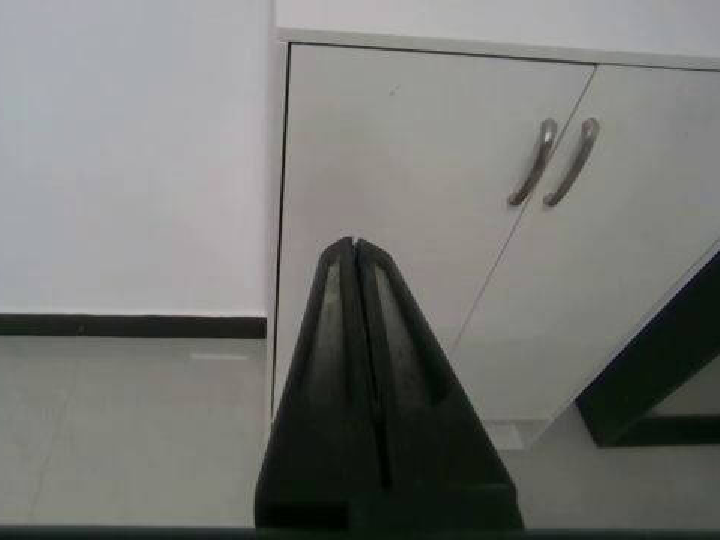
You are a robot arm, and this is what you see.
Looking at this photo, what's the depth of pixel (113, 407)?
Roughly 99 centimetres.
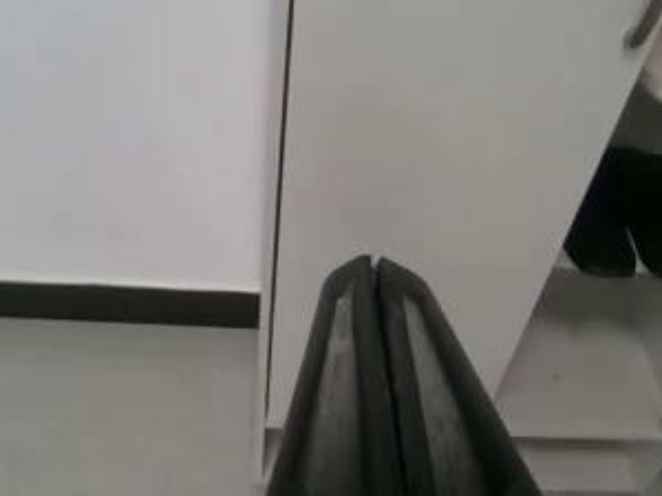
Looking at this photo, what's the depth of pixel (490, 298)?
Roughly 73 centimetres.
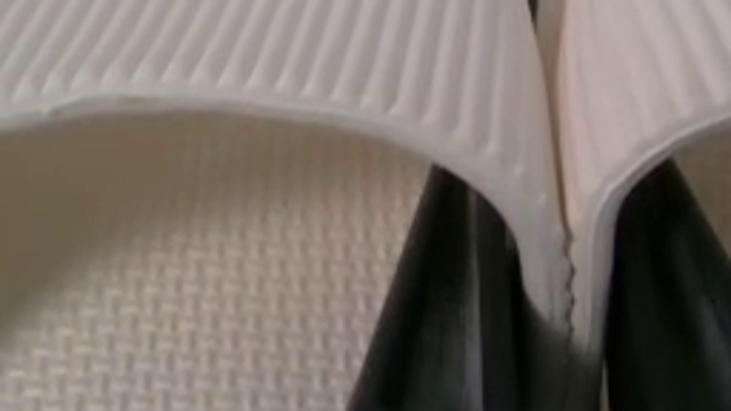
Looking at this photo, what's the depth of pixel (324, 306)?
Roughly 14 centimetres.
